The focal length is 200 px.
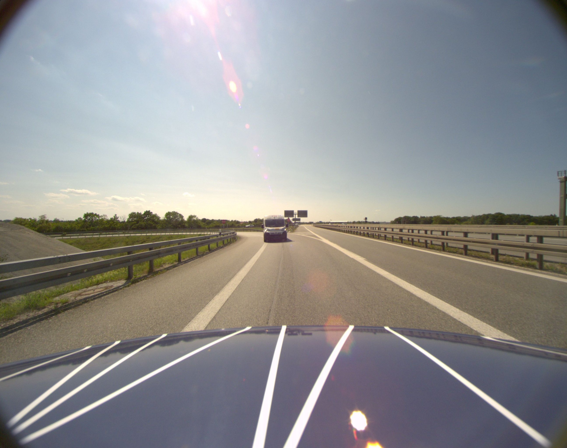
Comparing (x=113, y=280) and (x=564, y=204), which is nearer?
(x=113, y=280)

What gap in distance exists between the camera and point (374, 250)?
11.3m

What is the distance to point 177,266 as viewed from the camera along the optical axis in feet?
27.8

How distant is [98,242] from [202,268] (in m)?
76.6

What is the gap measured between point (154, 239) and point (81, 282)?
6688 cm

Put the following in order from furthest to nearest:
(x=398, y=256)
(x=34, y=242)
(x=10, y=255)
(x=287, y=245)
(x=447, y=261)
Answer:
(x=34, y=242) → (x=10, y=255) → (x=287, y=245) → (x=398, y=256) → (x=447, y=261)

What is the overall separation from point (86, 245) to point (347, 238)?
76.6 meters

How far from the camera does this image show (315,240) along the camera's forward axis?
18176 mm

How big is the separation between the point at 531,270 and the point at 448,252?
4.04m

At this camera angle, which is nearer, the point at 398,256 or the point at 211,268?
the point at 211,268

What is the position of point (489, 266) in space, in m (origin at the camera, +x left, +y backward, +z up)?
(-7.36, -7.16, -1.45)

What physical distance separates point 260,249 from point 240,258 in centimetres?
329

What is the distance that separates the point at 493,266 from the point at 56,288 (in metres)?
12.6

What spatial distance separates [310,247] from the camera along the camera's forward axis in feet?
44.4

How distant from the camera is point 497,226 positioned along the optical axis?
24836 millimetres

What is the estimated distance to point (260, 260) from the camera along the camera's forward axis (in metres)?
9.05

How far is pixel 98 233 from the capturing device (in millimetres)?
76566

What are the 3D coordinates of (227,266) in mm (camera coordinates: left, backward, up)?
(2271, -7968, -1620)

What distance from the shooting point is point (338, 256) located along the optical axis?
382 inches

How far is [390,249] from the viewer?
1159 centimetres

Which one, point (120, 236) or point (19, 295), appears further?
point (120, 236)

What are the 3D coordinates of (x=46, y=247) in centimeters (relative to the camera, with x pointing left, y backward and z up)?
(3757, -3139, -328)

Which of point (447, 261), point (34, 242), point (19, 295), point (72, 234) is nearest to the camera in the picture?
point (19, 295)
